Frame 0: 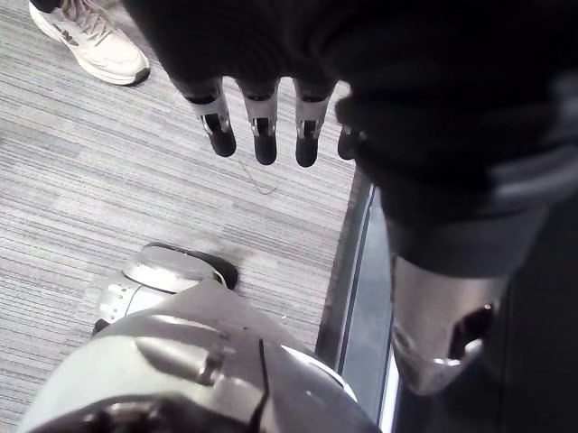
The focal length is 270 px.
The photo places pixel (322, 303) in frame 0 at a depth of 58.7 cm.
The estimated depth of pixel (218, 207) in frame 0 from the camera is 57.9 cm.
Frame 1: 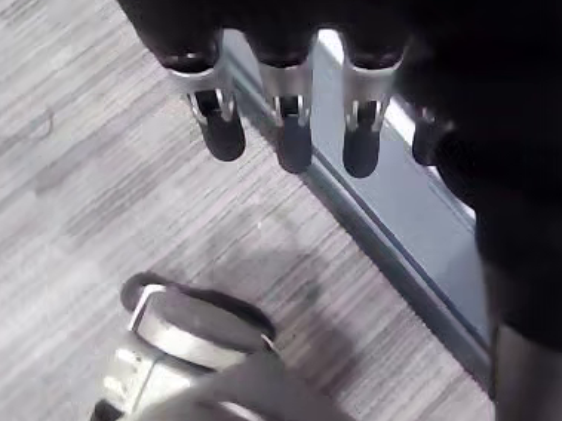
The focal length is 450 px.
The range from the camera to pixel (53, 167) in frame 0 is 52.0 cm.
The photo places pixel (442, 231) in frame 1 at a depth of 44.9 cm.
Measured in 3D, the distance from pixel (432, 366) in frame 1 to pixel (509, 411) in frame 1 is 48.8 cm.
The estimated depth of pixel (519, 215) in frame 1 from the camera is 6.8 cm.
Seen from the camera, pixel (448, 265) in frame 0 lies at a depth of 7.0 cm.
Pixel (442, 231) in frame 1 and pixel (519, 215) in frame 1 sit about 40.3 cm from each other.
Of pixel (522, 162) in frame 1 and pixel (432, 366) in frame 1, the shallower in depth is pixel (522, 162) in frame 1.
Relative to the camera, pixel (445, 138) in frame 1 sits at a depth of 7.7 cm.
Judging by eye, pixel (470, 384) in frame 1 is 52.6 cm from the camera.
